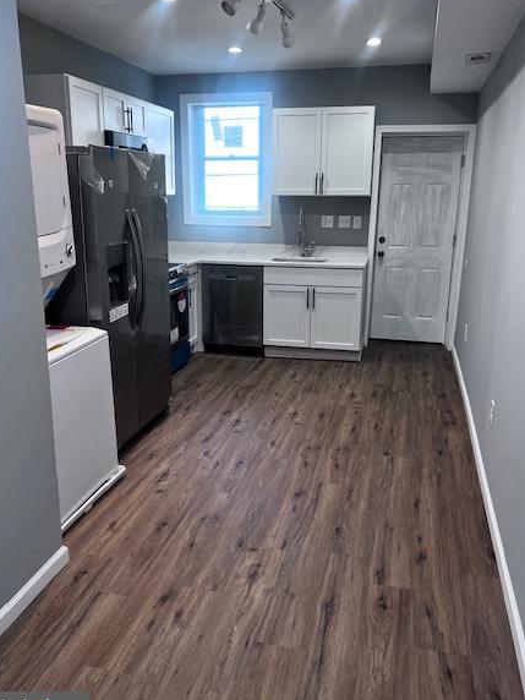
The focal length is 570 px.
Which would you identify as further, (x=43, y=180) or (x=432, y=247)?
(x=432, y=247)

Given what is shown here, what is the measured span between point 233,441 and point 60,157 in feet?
6.18

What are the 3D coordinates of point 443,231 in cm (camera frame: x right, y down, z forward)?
(171, -112, 536)

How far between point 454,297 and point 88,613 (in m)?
4.40

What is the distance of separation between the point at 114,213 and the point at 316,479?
175cm

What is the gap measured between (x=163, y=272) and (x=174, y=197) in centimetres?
247

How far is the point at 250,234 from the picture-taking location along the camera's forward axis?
562 cm

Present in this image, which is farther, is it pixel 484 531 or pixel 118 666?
pixel 484 531

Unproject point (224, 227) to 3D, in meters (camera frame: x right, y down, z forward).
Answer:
(-0.38, -1.24, 5.68)

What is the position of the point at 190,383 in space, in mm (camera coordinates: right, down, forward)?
(-573, 266, 4502)

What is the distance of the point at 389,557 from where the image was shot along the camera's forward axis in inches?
94.1

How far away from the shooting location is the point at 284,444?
3.43 meters

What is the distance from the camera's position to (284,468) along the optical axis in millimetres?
3155

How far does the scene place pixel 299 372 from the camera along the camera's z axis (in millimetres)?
4812

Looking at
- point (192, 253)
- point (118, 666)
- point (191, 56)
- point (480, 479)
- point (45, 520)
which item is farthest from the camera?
point (192, 253)

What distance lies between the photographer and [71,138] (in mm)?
3484

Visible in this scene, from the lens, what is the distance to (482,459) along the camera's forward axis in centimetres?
299

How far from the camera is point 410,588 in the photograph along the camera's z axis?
2205 millimetres

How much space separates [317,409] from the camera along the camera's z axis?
157 inches

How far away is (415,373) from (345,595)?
2.84 metres

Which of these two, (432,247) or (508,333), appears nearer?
(508,333)

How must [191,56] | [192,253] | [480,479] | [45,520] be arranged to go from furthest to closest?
[192,253] → [191,56] → [480,479] → [45,520]

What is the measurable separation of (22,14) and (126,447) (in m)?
2.79
